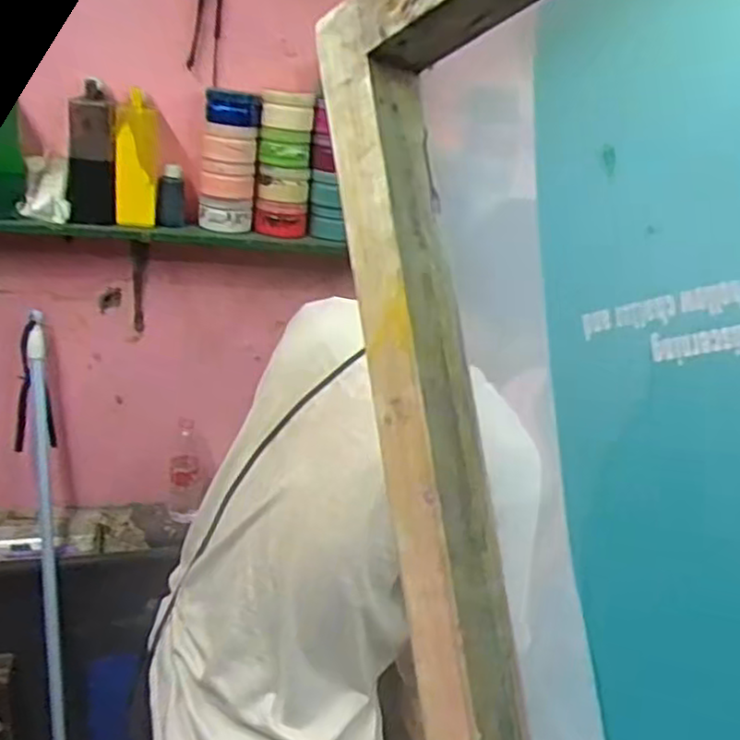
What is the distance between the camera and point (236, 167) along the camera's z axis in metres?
1.21

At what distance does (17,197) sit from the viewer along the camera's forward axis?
42.33 inches

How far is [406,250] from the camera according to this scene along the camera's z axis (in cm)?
31.4

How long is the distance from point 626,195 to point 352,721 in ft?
2.30

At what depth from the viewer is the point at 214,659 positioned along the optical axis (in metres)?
0.82

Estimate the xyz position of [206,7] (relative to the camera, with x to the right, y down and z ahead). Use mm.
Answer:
(-269, -595, 1192)

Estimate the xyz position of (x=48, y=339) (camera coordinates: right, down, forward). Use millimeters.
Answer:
(-563, -54, 1270)

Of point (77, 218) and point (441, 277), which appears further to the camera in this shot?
point (77, 218)

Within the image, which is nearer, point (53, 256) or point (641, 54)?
point (641, 54)

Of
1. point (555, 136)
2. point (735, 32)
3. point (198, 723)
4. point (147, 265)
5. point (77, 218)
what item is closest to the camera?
point (735, 32)

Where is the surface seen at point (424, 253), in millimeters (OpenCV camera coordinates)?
(24, -52, 323)

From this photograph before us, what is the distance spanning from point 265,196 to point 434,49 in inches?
38.18

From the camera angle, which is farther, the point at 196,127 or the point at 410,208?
the point at 196,127

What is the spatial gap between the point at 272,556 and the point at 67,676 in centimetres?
101.2

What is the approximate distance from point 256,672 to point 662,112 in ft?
2.33

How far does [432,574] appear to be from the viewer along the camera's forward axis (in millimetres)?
306

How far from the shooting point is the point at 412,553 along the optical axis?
1.033 ft

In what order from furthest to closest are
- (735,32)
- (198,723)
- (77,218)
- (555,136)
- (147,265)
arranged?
(147,265) > (77,218) > (198,723) > (555,136) > (735,32)

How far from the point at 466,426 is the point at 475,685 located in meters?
0.11

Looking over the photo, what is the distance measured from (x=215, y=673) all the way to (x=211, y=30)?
982 millimetres

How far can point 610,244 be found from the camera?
0.28 m

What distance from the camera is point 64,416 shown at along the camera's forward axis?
136.3 cm

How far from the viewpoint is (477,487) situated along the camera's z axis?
31.9cm
